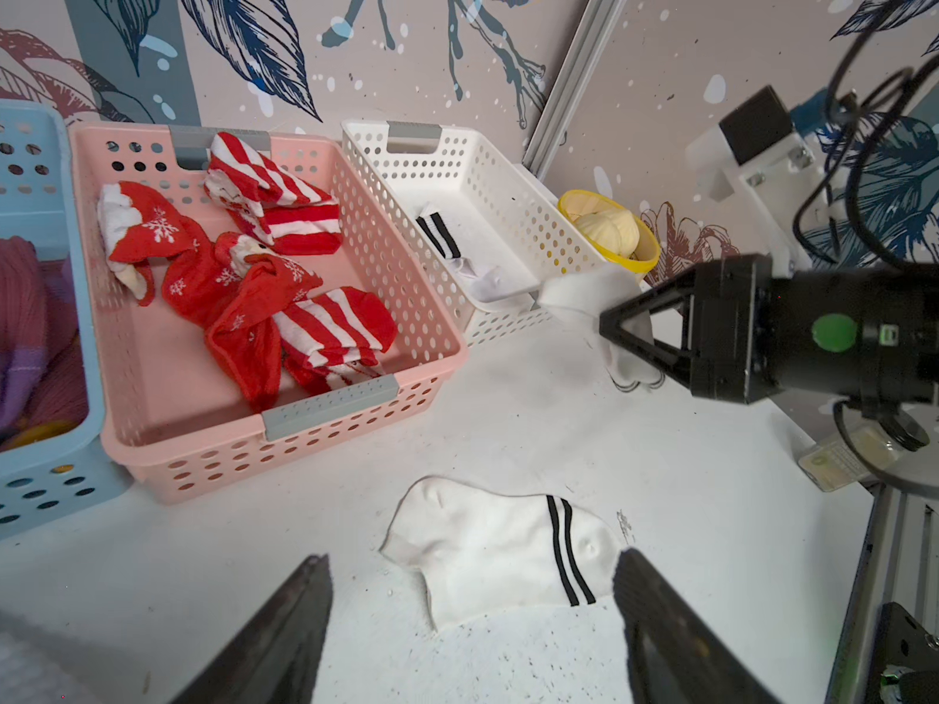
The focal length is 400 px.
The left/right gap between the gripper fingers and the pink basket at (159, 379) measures 9 inches left.
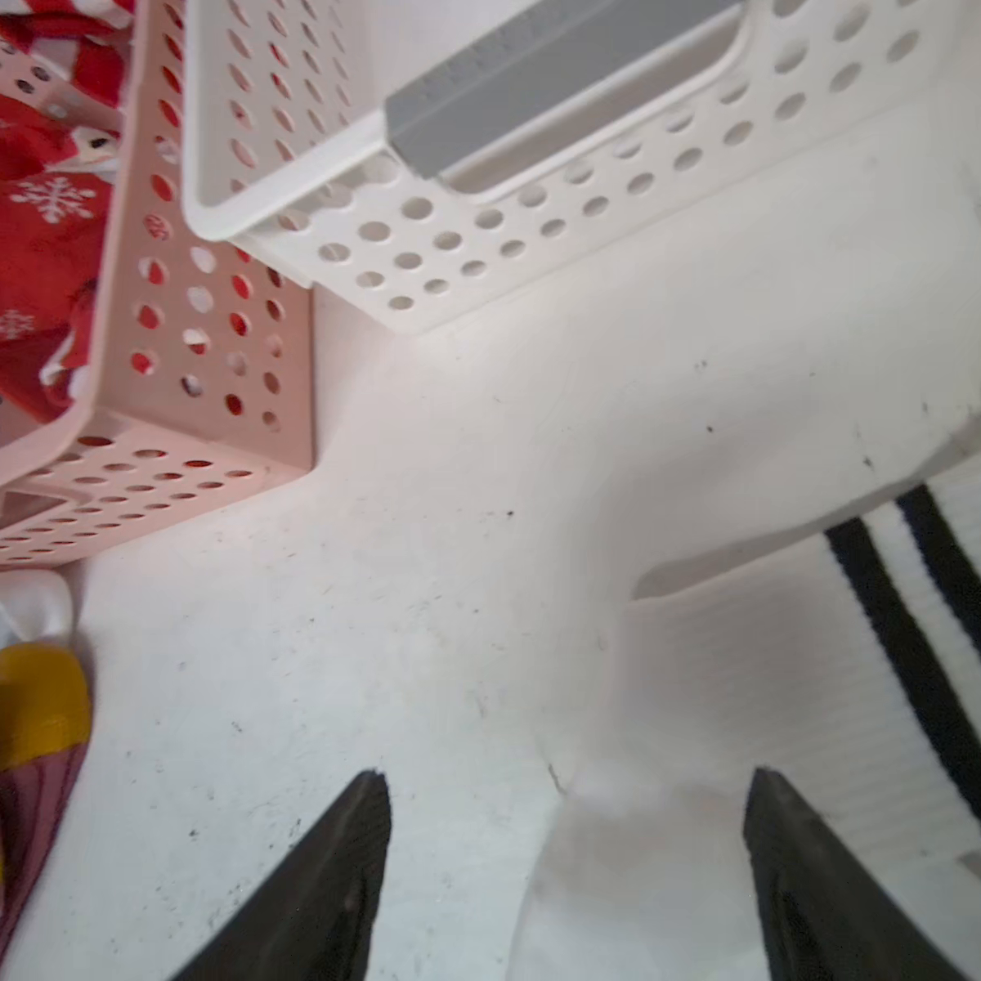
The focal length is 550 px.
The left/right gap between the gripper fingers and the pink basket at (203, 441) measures 5 inches left.
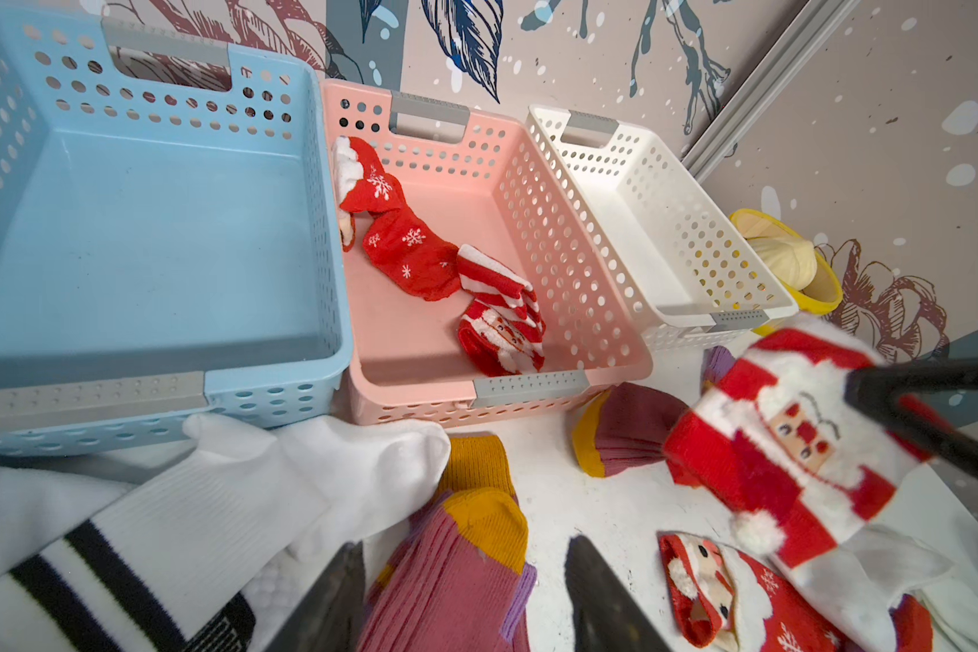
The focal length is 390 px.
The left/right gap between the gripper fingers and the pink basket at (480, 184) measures 1 inch right.
